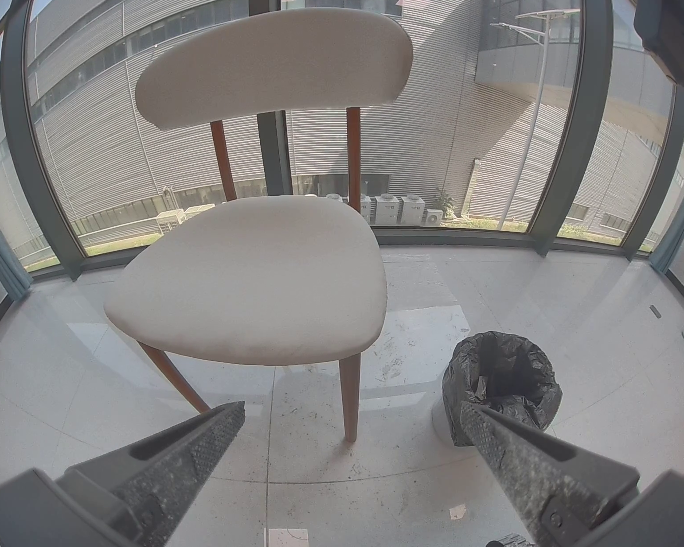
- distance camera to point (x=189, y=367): 59.4 centimeters
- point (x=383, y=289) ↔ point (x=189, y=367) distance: 67.0 centimeters
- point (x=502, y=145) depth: 90.0 centimeters
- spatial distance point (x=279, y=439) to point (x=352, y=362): 37.7 centimeters
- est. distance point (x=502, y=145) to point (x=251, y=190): 118.2 centimeters
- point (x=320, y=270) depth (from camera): 26.7 centimeters
